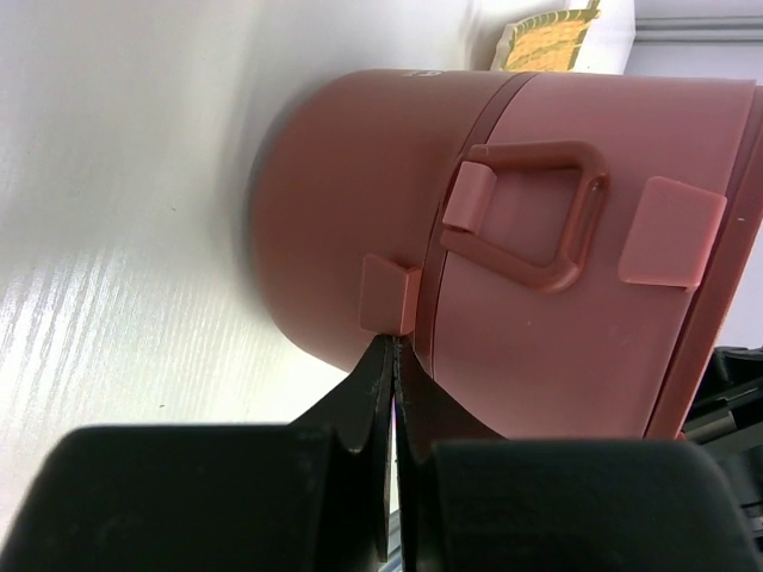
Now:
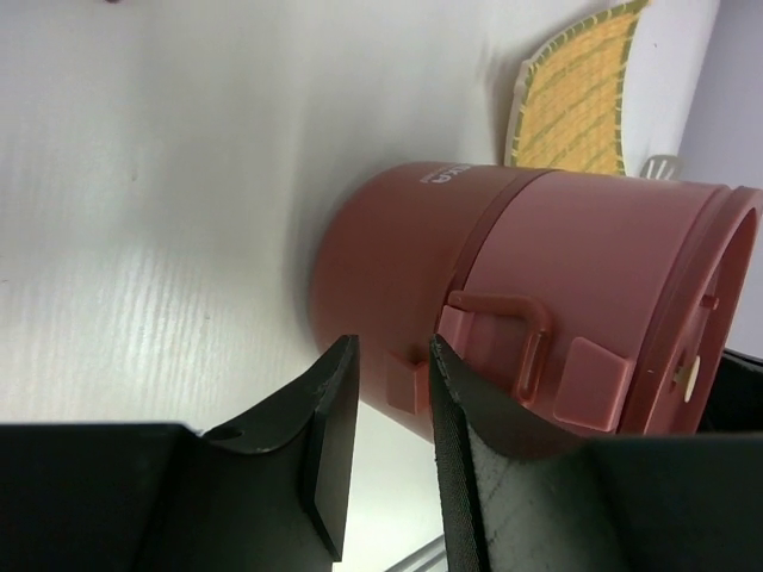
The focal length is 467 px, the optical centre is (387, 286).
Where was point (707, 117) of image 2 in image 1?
hidden
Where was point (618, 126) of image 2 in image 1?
hidden
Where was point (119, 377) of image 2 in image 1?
[55, 254]
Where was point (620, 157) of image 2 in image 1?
hidden
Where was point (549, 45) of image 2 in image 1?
[522, 23]
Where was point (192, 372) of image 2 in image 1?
[147, 272]
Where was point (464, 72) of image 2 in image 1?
[451, 22]
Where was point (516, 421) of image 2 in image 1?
on the gripper
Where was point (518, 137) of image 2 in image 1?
hidden
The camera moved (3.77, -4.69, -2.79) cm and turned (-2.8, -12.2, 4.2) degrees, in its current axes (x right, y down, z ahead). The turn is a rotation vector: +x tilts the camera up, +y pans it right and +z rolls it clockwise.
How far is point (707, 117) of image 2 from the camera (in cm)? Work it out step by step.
Match in image 1: hidden, so can't triangulate
Depth by eye ~ 70.7 cm
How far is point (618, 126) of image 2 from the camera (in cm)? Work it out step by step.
Match in image 1: hidden, so can't triangulate
Depth by eye ~ 47.5 cm
